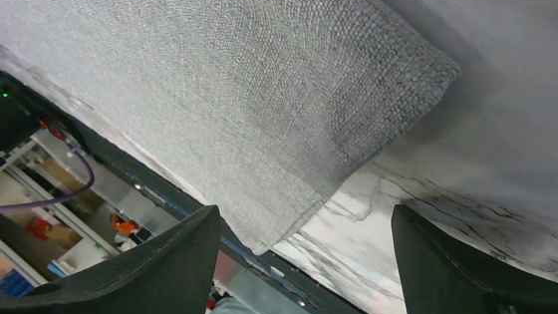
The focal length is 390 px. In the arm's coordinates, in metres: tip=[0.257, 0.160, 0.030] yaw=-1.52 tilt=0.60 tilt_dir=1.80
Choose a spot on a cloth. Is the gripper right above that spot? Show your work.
Cloth: at (213, 46)
Going straight down, the gripper lands at: (326, 186)
Error right in the picture: about -0.049 m
Error up in the picture: about 0.047 m
Picture right, in the arm's axes = (cos(yaw), sin(yaw)) = (cos(-1.52), sin(-1.52)) = (0.051, -0.999)
Picture up, in the arm's axes = (-sin(yaw), cos(yaw)) = (0.999, 0.051)
Move = error right * picture right + error up * picture up = -0.049 * (0.051, -0.999) + 0.047 * (0.999, 0.051) = (0.044, 0.051) m
New position = tip + move = (0.257, 0.160) + (0.044, 0.051) = (0.301, 0.211) m
Length of the move = sqrt(0.044^2 + 0.051^2) = 0.067 m
Lined up (within 0.02 m)? 0.067 >= 0.02, so no
